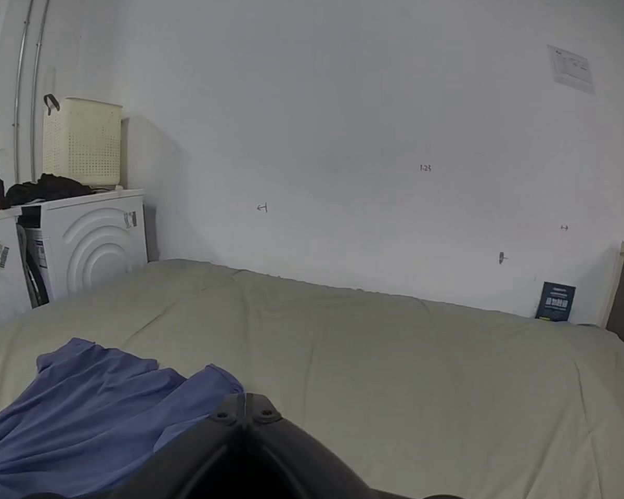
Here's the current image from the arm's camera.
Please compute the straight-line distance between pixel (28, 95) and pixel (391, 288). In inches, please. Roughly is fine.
92 inches.
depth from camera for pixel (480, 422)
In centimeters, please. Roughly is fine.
43 centimeters.
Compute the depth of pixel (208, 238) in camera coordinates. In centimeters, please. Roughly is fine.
135 centimeters.
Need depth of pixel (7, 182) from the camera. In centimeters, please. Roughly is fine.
107 centimeters.
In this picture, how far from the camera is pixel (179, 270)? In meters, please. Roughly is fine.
1.13 meters.
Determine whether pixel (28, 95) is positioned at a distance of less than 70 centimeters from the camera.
Nope.
